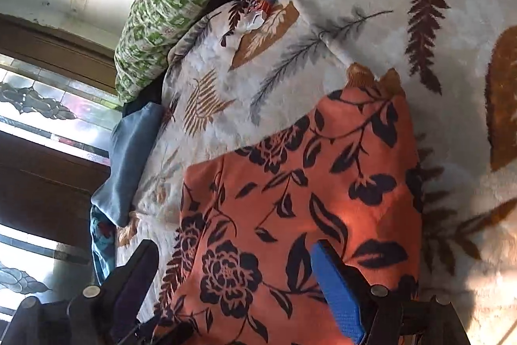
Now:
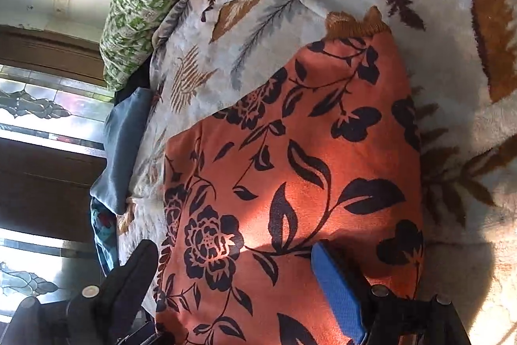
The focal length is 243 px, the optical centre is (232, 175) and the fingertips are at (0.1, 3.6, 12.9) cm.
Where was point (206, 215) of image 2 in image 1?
[225, 249]
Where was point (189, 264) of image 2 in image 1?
[205, 290]
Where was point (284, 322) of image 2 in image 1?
out of view
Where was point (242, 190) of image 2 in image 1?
[264, 232]
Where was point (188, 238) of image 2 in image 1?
[206, 267]
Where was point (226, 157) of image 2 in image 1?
[248, 197]
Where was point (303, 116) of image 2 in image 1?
[324, 172]
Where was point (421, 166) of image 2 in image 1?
[423, 226]
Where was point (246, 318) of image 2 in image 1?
[260, 344]
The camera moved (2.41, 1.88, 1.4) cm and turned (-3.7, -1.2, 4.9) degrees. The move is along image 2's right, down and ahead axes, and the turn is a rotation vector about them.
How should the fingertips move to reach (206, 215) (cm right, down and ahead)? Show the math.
In image 1: (225, 249)
Lens distortion: small
Corrected for the turn = (225, 249) rotated by (3.7, 1.2, -4.9) degrees = (236, 232)
Shift in x = 236 - 206 = 30 px
Pixels from centre = 236 - 232 = 4 px
Depth = (focal length * move right - pixels from centre * move ahead) / shift = (243 * 2.41 - 4 * 1.4) / 30 = (585.63 - 5.6) / 30 = 580.03 / 30 = 19.3 cm
Right of the camera = (x - centre x) * depth / focal length = (206 - 232) * 19.3 / 243 = -2.1 cm
Down from the camera = (y - centre y) * depth / focal length = (215 - 175) * 19.3 / 243 = 3.2 cm
From the fingertips = (right, down, depth) - fingertips = (-2.1, 3.2, 19.3) - (0.1, 3.6, 12.9) = (-2.2, -0.4, 6.4) cm
Between the fingers? no
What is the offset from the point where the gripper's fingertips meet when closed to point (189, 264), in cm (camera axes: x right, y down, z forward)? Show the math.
In image 1: (205, 290)
Lens distortion: small
Corrected for the turn = (205, 290) rotated by (3.7, 1.2, -4.9) degrees = (220, 273)
Shift in x = 220 - 189 = 31 px
Pixels from centre = 220 - 232 = -12 px
Depth = (focal length * move right - pixels from centre * move ahead) / shift = (243 * 2.41 - (-12) * 1.4) / 31 = (585.63 - (-16.8)) / 31 = 602.43 / 31 = 19.4 cm
Right of the camera ≈ -3.6 cm
Down from the camera ≈ 7.6 cm
From the fingertips = (right, down, depth) - fingertips = (-3.6, 7.6, 19.4) - (0.1, 3.6, 12.9) = (-3.7, 4.0, 6.5) cm
Between the fingers? no
